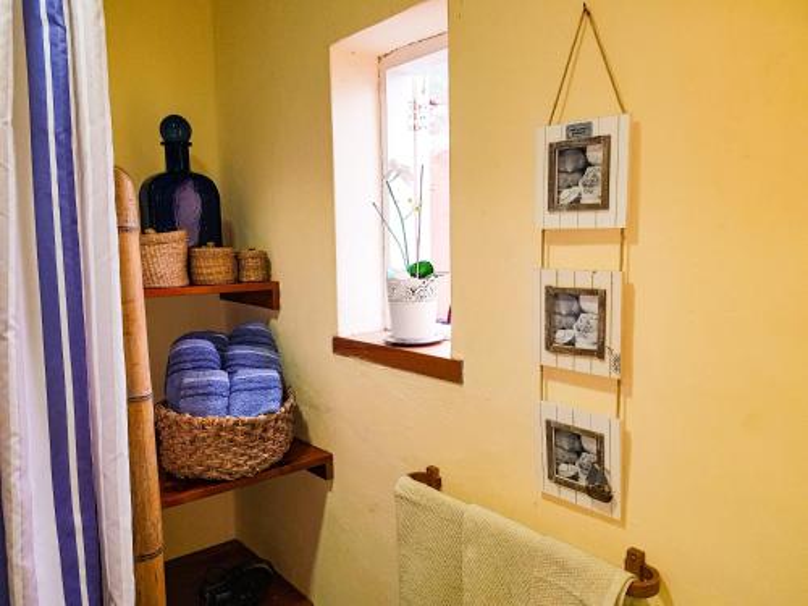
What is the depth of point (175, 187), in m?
1.50
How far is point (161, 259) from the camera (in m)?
1.38
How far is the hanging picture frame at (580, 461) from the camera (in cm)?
89.2
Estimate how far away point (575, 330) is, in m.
0.87
